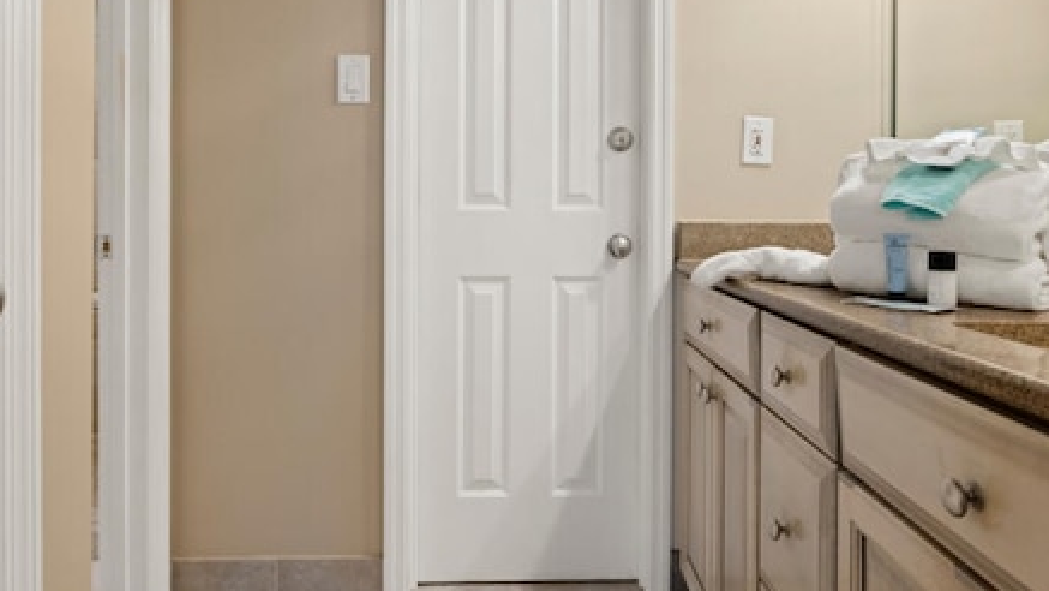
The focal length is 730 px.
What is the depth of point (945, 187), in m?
1.146
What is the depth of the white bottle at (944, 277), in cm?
109.4
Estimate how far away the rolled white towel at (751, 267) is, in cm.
140.9
